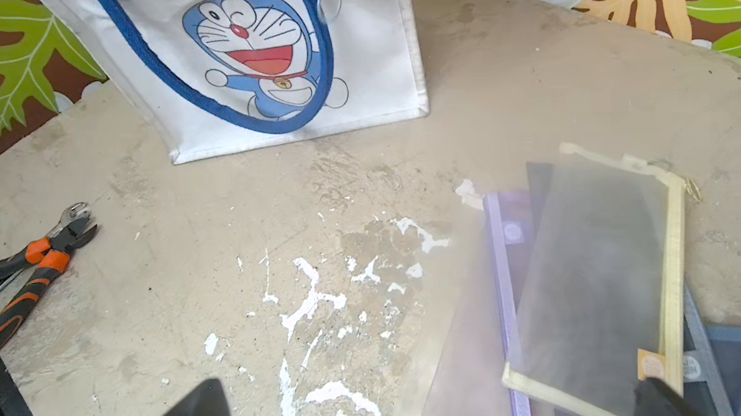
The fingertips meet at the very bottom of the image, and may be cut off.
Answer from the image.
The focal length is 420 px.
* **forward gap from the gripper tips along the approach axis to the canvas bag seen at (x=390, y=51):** 385 millimetres.
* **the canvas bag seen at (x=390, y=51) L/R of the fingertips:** Left.
